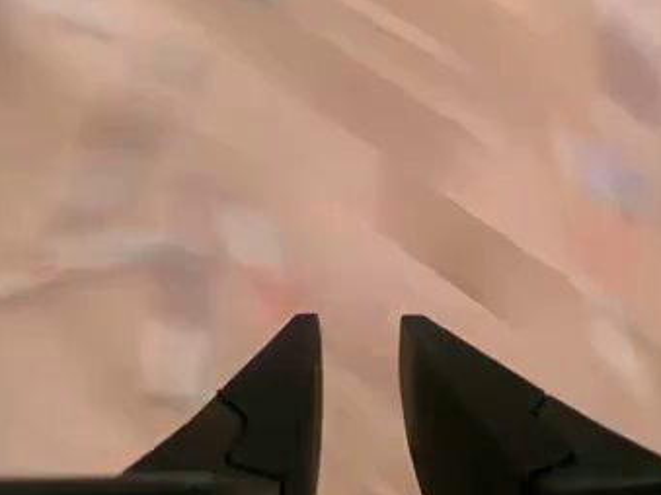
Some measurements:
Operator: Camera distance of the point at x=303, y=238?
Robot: ~45.0 centimeters
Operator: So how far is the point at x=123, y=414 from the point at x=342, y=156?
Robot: ~24.4 centimeters
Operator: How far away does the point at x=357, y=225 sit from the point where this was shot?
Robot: ~44.5 centimeters
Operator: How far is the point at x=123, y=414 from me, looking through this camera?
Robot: ~45.6 centimeters
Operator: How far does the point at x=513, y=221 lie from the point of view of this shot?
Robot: ~42.6 centimeters
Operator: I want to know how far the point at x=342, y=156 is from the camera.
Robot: ~45.4 centimeters
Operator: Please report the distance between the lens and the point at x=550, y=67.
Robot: ~43.6 centimeters
